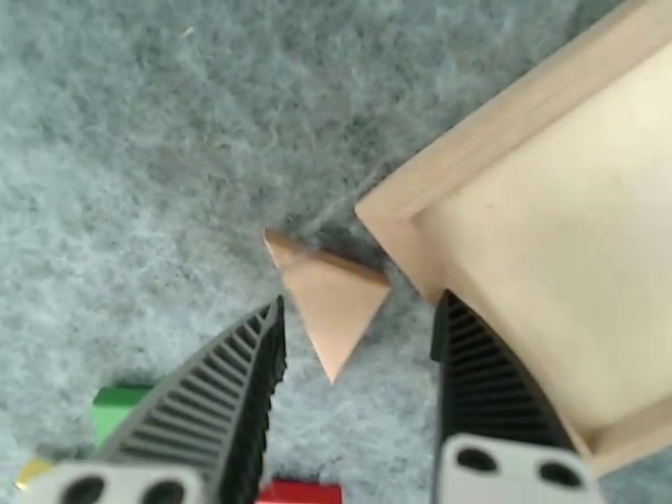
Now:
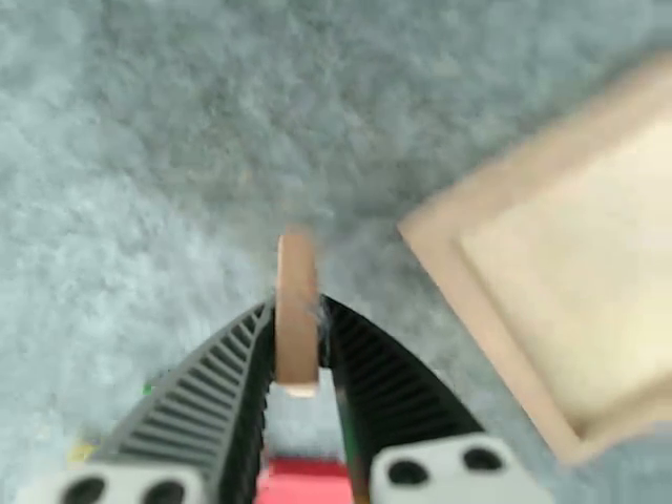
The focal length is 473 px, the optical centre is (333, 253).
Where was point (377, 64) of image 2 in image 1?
[324, 5]
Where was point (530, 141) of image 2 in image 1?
[506, 90]
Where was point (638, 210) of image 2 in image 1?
[640, 170]
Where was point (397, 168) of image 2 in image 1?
[357, 127]
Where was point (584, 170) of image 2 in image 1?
[571, 123]
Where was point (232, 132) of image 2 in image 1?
[171, 90]
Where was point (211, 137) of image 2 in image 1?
[149, 95]
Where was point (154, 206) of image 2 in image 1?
[95, 177]
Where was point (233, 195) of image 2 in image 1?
[179, 163]
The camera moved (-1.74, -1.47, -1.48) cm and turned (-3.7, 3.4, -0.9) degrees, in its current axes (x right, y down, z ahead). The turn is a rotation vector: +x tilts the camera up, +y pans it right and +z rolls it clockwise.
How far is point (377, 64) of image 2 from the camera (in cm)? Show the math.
Same point in image 1: (324, 5)
Lens distortion: small
With the camera's turn undone = (324, 5) rotated by (3.7, -3.4, 0.9) degrees = (299, -36)
Parallax in y = -36 - 64 = -100 px
Pixels from centre = -36 - 253 = -289 px
Depth = (focal length * move down - pixels from centre * move ahead) / parallax = (473 * (-1.47) - (-289) * (-1.48)) / (-100) = (-695.31 - 427.72) / (-100) = -1123.03 / (-100) = 11.2 cm
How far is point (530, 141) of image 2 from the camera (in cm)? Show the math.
Same point in image 1: (506, 90)
Lens distortion: small
With the camera's turn undone = (506, 90) rotated by (3.7, -3.4, 0.9) degrees = (481, 61)
Parallax in y = 61 - 141 = -80 px
Pixels from centre = 61 - 253 = -192 px
Depth = (focal length * move down - pixels from centre * move ahead) / parallax = (473 * (-1.47) - (-192) * (-1.48)) / (-80) = (-695.31 - 284.16) / (-80) = -979.47 / (-80) = 12.2 cm
